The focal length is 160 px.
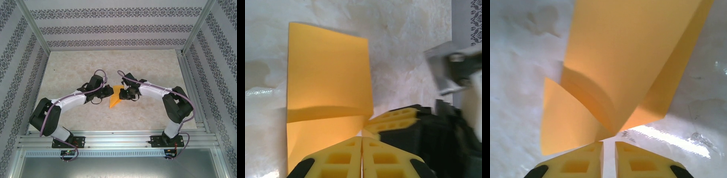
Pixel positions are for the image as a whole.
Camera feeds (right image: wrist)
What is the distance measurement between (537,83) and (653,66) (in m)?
0.116

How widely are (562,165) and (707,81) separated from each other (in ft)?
0.304

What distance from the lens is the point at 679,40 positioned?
9.7 cm

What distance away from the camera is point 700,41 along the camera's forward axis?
9.2cm

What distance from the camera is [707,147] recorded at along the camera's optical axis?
0.104 meters

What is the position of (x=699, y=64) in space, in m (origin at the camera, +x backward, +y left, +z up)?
(-0.095, -0.055, 0.015)

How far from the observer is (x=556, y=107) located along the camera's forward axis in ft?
0.496

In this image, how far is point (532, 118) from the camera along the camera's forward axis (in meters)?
0.177

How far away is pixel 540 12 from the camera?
13.7cm

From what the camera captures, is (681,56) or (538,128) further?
(538,128)

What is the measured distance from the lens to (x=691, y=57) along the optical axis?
9.6 cm

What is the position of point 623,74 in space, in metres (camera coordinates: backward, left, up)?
(-0.118, -0.011, 0.011)

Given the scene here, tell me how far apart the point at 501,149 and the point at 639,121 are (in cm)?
21.4

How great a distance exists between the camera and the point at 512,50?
16.4 cm

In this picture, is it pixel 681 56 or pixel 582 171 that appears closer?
pixel 582 171

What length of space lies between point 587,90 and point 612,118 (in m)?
0.031

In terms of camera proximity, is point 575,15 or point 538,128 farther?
point 538,128
